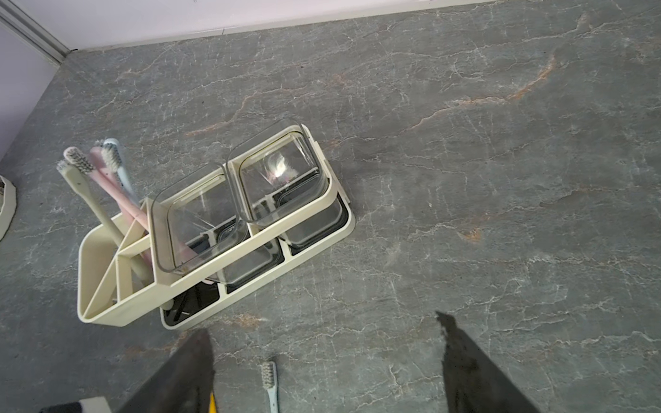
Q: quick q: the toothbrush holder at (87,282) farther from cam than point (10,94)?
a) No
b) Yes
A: a
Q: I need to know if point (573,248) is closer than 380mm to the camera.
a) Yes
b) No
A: a
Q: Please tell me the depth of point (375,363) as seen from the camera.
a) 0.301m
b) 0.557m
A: a
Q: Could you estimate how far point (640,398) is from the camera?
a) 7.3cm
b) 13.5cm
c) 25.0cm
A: c
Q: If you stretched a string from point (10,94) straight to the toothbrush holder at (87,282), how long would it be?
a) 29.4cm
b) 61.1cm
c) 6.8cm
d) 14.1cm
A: b
